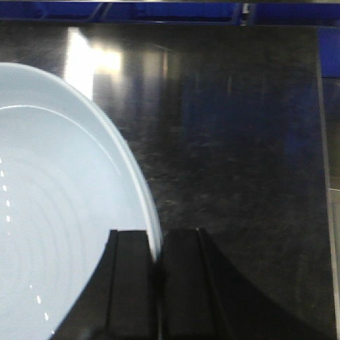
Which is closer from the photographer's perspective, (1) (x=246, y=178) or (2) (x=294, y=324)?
(2) (x=294, y=324)

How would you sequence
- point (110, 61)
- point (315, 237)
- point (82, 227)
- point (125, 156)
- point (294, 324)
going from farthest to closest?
point (110, 61) → point (315, 237) → point (82, 227) → point (125, 156) → point (294, 324)

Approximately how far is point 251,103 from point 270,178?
0.110 meters

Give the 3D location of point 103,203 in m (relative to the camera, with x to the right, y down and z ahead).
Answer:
(-0.028, 0.014, 0.149)

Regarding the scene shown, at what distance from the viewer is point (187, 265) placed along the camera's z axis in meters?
0.093

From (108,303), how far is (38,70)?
3.97 inches

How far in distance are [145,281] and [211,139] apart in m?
0.328

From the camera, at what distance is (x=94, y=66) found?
49.9 centimetres

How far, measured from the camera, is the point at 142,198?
11.3 cm

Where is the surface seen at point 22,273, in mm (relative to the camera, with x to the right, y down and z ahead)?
(-67, 47, 159)

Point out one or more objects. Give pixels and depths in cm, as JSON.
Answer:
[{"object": "top plate", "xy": [16, 213], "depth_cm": 16.3}]

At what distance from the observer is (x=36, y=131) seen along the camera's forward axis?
16.1 cm

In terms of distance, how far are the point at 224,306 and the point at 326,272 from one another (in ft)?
0.874

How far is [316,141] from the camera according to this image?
39.0 cm

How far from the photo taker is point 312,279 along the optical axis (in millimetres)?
304

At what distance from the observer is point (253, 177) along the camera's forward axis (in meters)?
0.369

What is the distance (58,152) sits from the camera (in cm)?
15.7

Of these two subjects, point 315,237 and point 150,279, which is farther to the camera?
point 315,237
